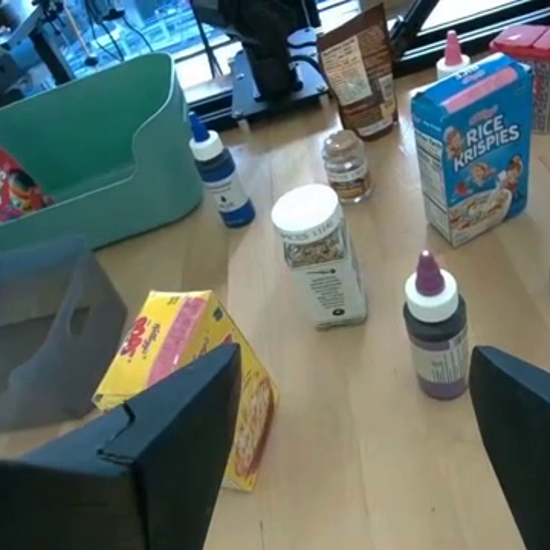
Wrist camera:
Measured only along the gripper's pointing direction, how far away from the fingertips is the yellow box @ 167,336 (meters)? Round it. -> 0.13 m
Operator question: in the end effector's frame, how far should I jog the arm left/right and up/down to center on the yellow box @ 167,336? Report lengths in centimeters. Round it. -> left 8 cm, down 6 cm
